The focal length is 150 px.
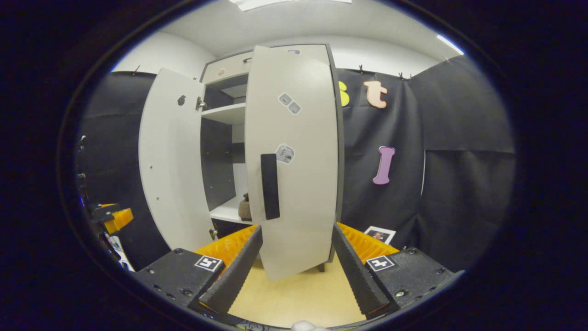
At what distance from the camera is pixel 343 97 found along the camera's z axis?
908mm

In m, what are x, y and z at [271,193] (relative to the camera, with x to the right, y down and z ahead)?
(-0.051, 0.061, 0.313)

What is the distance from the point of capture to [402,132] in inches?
32.86

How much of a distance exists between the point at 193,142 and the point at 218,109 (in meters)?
0.164

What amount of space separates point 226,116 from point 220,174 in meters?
0.296

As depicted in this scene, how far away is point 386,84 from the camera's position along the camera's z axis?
2.675ft

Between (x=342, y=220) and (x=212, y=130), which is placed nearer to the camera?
(x=212, y=130)

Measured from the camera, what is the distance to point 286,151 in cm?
34.9

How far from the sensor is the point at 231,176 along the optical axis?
2.434 ft

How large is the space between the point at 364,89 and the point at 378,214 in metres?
1.071

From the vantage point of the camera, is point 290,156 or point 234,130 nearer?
point 290,156

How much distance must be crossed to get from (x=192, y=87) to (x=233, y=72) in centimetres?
16.5

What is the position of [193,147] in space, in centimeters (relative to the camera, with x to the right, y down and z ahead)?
(-36.0, -8.8, 42.7)

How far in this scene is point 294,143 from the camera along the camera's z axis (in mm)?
356

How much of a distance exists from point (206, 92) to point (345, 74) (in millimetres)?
1012

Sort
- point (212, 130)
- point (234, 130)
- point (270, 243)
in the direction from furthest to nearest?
point (234, 130)
point (212, 130)
point (270, 243)

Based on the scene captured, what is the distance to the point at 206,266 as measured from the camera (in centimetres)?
5.5

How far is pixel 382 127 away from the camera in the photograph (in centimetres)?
87.1

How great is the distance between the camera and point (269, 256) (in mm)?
354

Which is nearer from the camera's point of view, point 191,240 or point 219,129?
point 191,240

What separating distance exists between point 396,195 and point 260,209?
1.008m

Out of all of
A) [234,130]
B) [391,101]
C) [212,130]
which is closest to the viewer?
[212,130]

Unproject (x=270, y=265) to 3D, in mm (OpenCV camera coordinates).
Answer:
(-76, 335, 358)
